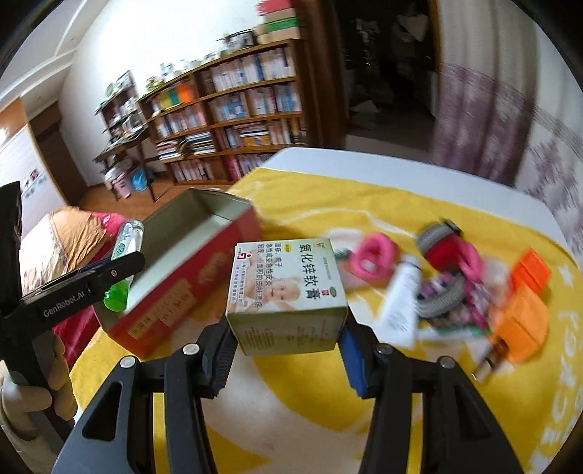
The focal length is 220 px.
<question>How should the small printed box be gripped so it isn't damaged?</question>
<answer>Hold it by its sides with light pressure so the thin box doesn't get crushed.</answer>
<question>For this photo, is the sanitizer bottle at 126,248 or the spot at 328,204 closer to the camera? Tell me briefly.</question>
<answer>The sanitizer bottle is nearer.</answer>
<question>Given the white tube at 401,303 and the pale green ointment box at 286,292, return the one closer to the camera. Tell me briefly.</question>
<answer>The pale green ointment box is the nearer one.</answer>
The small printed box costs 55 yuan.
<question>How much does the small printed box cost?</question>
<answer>The small printed box costs 55 yuan.</answer>
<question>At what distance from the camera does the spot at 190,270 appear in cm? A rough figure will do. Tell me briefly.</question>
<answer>Depth: 23 centimeters.</answer>
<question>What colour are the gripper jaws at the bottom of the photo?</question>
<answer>Black</answer>
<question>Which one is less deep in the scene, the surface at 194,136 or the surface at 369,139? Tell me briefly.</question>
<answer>The surface at 194,136 is nearer the lens.</answer>
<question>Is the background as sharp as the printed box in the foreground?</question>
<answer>No, the background is softer and blurrier than the printed box.</answer>
